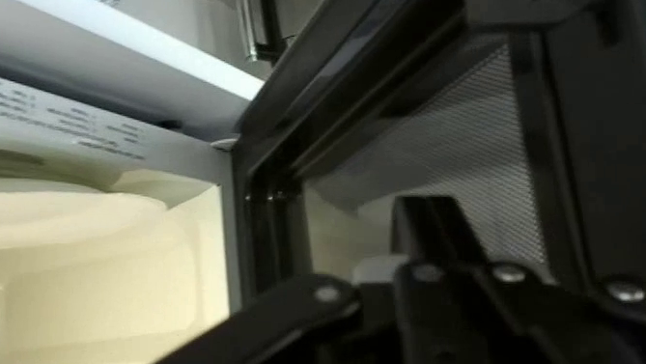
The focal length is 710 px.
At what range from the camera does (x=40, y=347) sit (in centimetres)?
54.5

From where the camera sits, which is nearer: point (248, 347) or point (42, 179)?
point (248, 347)

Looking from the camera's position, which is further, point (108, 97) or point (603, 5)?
point (108, 97)

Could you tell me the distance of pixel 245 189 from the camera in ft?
1.59

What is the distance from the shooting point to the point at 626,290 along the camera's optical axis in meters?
0.12

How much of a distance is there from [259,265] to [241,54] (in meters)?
0.77

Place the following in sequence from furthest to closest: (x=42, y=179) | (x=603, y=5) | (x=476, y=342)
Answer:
(x=42, y=179) > (x=603, y=5) > (x=476, y=342)

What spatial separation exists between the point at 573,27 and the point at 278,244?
0.34 m

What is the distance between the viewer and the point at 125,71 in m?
0.41

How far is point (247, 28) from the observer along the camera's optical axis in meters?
1.13

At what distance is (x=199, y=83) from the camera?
17.51 inches

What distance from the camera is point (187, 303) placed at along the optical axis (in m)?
0.50

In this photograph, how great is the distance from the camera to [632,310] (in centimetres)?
11.7

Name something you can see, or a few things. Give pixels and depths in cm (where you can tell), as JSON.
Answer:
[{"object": "microwave door", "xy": [633, 130], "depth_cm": 13.7}, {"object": "hooked latch", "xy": [509, 3]}]

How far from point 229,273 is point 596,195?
0.37 m

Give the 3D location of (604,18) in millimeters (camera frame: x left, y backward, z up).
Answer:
(-56, -143, 33)

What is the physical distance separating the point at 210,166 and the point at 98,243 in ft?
0.38

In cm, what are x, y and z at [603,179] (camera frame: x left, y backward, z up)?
(-5.7, -14.6, 0.1)
